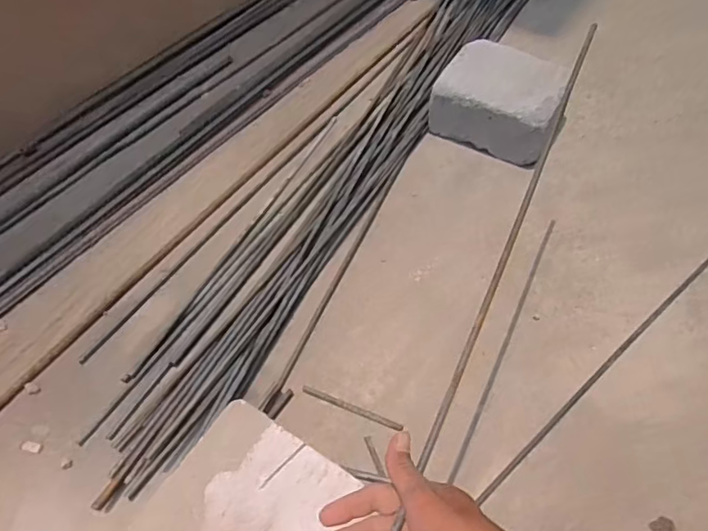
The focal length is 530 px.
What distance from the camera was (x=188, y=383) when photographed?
0.68 m

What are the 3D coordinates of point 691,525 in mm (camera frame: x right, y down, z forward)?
(370, 286, 549)

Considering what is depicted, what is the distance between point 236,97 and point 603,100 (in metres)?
0.70

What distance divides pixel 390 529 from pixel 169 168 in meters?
0.72

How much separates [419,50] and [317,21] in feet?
0.81

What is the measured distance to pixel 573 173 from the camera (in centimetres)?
86.6

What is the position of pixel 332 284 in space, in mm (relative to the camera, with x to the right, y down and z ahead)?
(-28, 27, 755)

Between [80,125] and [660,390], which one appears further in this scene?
[80,125]

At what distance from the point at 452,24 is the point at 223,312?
831 mm

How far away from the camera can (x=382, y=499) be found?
40.2 cm

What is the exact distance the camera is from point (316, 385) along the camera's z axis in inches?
26.40

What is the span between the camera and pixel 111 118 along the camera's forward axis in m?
1.03

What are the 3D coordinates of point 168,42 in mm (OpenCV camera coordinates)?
(-371, -448, 1130)

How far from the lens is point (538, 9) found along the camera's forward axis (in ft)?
4.06

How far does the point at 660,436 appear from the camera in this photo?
0.60 meters

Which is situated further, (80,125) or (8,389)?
(80,125)

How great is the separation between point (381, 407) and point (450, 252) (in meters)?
0.26

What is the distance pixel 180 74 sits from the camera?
1.09m

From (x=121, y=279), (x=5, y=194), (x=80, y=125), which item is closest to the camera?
(x=121, y=279)

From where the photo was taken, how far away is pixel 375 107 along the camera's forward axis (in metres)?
0.99

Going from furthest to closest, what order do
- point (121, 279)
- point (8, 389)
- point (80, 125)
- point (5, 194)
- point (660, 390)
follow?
point (80, 125), point (5, 194), point (121, 279), point (8, 389), point (660, 390)

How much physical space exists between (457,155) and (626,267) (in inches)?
13.17

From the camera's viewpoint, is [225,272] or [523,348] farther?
[225,272]
